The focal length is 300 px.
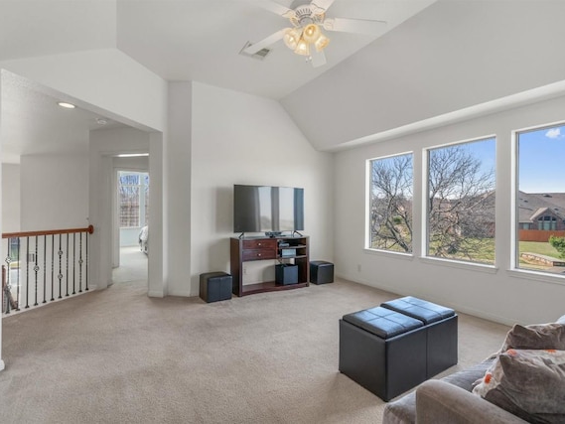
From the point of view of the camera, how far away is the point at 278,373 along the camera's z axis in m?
2.42

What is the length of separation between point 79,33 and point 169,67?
4.49 feet

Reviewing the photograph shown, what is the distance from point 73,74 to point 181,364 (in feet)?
9.32

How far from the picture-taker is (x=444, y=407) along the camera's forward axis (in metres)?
1.11

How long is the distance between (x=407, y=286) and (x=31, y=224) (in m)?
8.24

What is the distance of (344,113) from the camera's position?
15.0 ft

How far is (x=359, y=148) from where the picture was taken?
214 inches

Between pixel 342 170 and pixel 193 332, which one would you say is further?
pixel 342 170

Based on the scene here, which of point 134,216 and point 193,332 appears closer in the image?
point 193,332

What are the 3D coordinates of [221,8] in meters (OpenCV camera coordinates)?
(-0.54, -1.83, 2.72)

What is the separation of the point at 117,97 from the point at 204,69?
117 centimetres

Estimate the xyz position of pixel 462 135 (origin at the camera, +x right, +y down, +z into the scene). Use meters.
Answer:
(2.36, -1.00, 3.89)

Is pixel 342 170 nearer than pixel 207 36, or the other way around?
pixel 207 36

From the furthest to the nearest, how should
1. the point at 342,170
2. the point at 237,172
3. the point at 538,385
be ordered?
the point at 342,170, the point at 237,172, the point at 538,385

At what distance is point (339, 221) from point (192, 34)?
4003 millimetres

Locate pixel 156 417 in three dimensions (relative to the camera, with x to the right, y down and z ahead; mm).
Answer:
(-797, 1303, 1927)

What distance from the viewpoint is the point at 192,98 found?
4.47m

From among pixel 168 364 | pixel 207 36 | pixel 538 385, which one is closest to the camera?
pixel 538 385

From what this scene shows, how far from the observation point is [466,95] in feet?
10.6

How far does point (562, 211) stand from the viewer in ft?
10.3

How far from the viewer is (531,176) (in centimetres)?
334

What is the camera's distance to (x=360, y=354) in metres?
2.24

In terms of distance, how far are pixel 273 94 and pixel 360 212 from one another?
256 cm
